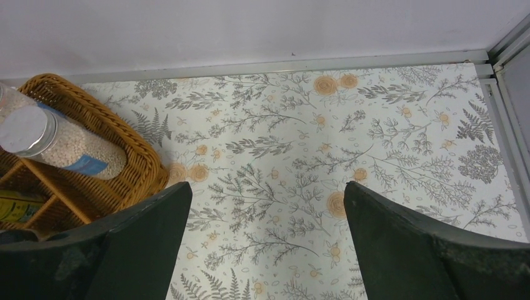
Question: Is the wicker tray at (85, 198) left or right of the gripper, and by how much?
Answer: left by 0.285 m

